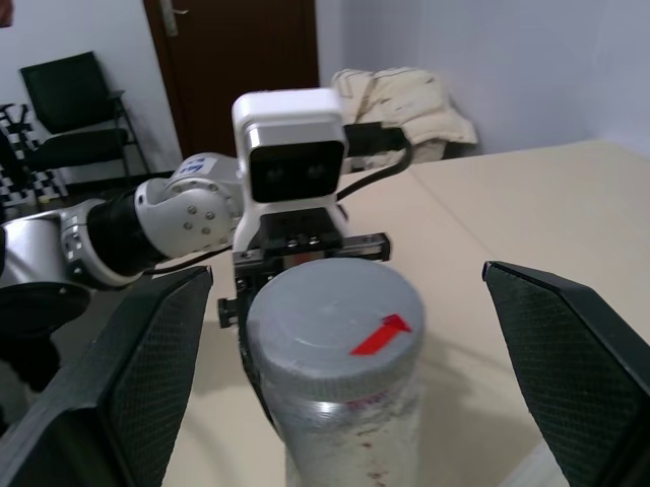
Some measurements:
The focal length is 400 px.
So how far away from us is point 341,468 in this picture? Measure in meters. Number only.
0.100
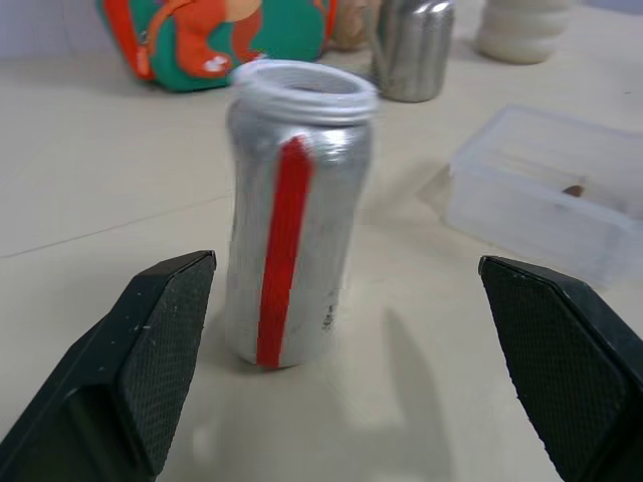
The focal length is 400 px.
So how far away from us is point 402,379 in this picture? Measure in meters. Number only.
0.151
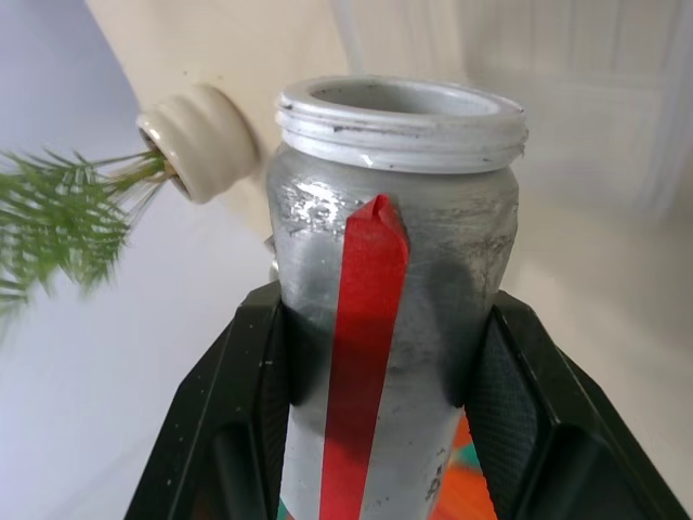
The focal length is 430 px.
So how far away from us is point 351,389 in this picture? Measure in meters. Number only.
0.074
